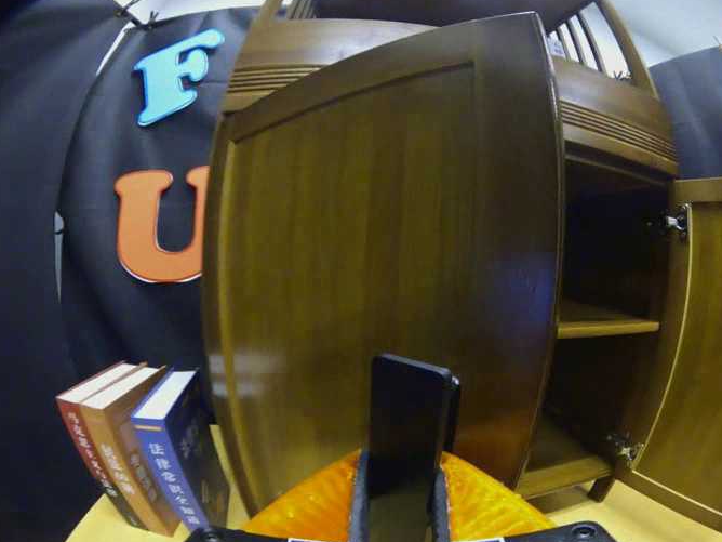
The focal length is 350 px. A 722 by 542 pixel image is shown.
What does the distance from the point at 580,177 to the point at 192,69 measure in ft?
2.965

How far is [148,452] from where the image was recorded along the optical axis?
0.261 metres

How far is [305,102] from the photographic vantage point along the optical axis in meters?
0.193

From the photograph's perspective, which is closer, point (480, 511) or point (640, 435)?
point (480, 511)

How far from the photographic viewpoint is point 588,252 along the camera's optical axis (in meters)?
0.499

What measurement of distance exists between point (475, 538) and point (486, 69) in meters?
0.187

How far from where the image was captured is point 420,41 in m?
0.136

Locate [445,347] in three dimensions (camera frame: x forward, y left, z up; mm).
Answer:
(134, -34, -35)

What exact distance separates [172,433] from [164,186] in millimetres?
616

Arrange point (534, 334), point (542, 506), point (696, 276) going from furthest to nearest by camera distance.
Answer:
point (542, 506) > point (696, 276) > point (534, 334)

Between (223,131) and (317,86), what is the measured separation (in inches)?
4.80

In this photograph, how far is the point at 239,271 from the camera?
0.254 m

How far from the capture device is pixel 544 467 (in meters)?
0.391

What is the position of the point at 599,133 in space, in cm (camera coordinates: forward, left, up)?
(28.7, -25.4, 18.2)

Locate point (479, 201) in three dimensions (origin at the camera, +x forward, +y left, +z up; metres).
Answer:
(0.125, -0.045, 0.031)

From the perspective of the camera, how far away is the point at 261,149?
0.756 feet

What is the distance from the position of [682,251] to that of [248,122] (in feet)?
1.604

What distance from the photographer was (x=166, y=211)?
2.235 ft

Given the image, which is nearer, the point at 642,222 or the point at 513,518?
the point at 513,518

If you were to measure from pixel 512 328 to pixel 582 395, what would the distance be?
1.741 feet

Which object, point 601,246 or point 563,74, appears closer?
point 563,74

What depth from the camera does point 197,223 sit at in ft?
2.283

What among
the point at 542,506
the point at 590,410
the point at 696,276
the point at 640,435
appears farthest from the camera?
the point at 590,410
